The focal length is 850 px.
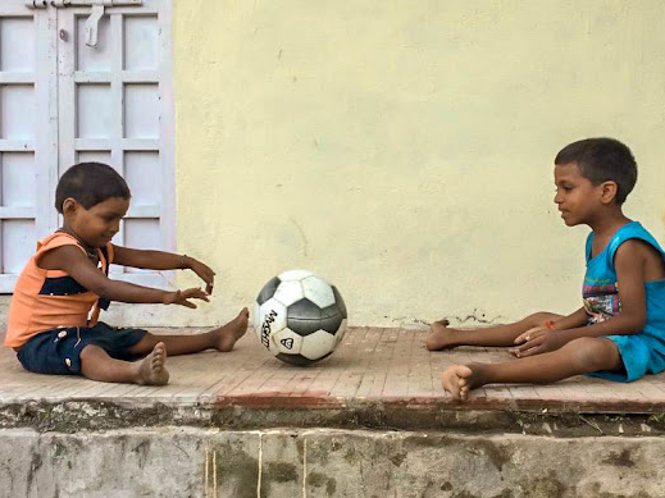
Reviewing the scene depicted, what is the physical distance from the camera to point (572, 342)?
3.12 m

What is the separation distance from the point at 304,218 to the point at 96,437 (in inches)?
86.9

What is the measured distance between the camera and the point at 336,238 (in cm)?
490

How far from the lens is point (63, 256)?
355 cm

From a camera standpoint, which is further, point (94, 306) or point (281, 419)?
point (94, 306)

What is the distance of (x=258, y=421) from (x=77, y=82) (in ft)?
9.48

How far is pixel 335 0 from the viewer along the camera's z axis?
4.86m

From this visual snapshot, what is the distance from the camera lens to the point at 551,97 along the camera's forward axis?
4.78 m

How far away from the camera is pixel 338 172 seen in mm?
4892

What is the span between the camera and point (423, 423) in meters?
2.90

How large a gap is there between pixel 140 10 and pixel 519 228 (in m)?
2.54

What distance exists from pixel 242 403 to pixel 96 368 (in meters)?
0.72

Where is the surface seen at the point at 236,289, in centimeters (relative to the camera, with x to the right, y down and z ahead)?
(-56, 24, 494)

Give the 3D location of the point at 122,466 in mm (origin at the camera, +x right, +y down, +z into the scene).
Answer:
(-731, 759, 2975)

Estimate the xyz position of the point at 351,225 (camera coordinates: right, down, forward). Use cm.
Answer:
(11, -13, 489)

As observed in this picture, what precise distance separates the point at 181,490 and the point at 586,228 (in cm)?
279

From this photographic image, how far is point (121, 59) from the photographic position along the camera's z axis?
499 centimetres

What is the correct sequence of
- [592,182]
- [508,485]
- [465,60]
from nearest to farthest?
[508,485]
[592,182]
[465,60]

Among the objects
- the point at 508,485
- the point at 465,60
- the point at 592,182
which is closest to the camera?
the point at 508,485

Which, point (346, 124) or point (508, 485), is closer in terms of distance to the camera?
point (508, 485)

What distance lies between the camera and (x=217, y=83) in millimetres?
4931

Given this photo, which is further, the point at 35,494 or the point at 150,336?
the point at 150,336

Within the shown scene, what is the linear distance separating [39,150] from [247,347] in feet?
6.10
